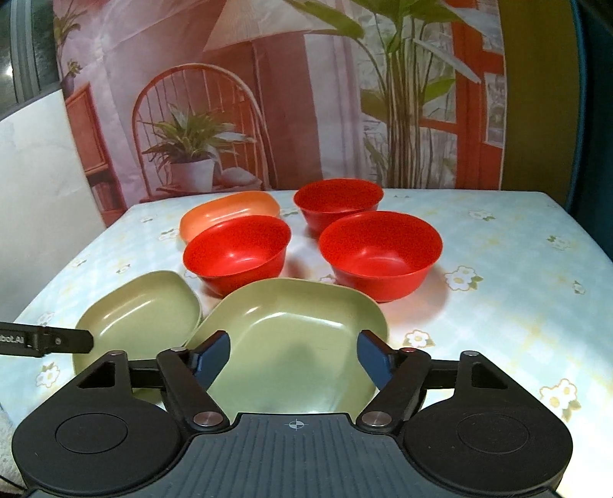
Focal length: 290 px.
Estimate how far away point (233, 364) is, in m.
0.22
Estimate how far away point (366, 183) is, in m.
0.38
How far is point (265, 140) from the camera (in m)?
0.58
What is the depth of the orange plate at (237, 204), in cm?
44.2
